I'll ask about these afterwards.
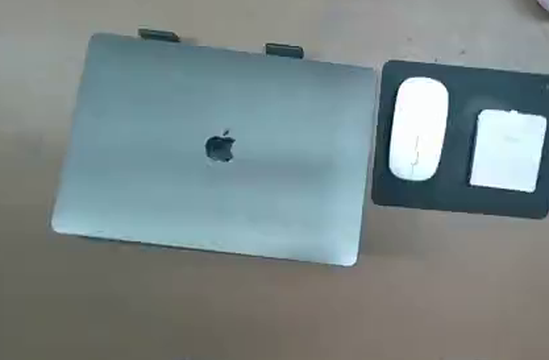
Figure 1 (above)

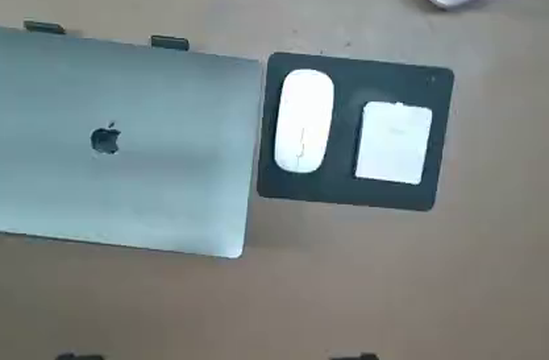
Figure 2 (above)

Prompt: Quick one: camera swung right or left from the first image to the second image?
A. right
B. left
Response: A

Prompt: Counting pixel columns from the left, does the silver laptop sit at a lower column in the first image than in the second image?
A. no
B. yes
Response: A

